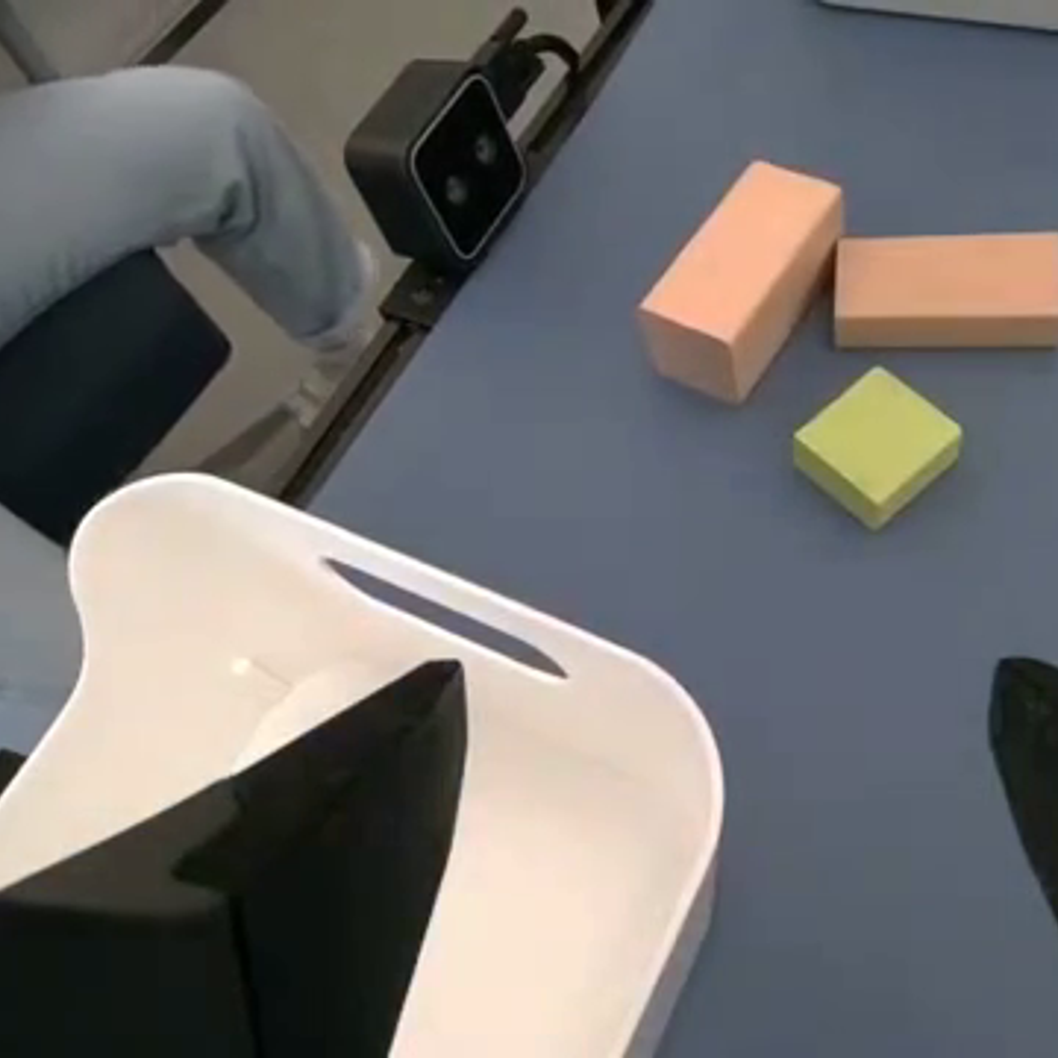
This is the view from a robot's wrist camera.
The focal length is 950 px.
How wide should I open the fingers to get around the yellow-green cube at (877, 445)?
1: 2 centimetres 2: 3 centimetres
2
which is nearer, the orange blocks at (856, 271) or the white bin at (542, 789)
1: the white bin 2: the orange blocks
1
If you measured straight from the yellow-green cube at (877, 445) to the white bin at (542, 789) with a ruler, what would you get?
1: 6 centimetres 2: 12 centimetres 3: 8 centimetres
2
